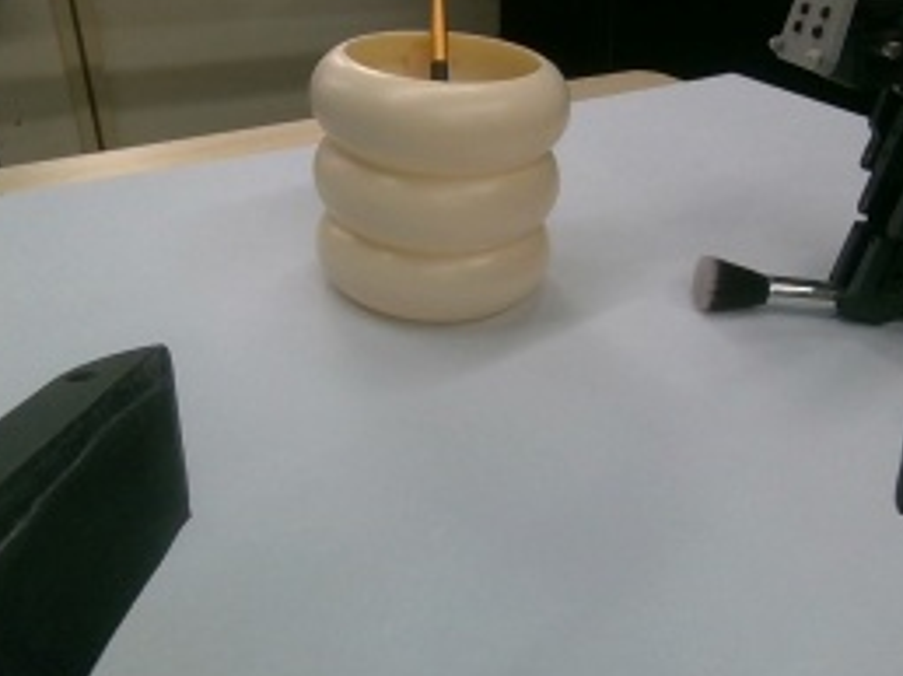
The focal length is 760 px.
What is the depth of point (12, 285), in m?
0.318
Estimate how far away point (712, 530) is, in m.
0.231
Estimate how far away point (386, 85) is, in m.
0.265
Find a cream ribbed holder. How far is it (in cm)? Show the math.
Location: (435, 169)
Edges: (316, 176), (558, 176)
Size in the image = 558 - 316 = 242 px
Actual size ≈ 9.5 cm
Depth = focal length * actual size / size in the image = 760 * 9.5 / 242 = 29.8 cm
